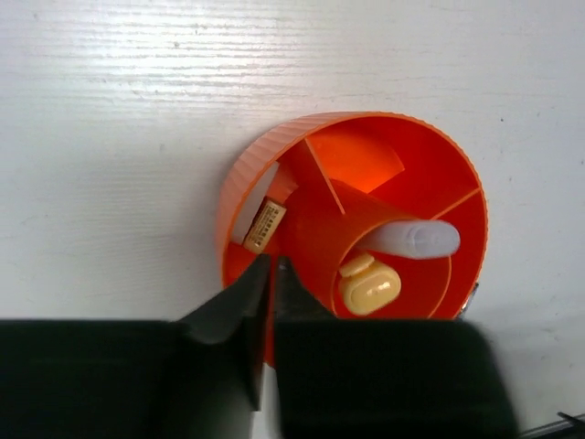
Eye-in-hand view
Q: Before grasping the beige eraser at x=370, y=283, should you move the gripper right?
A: Yes
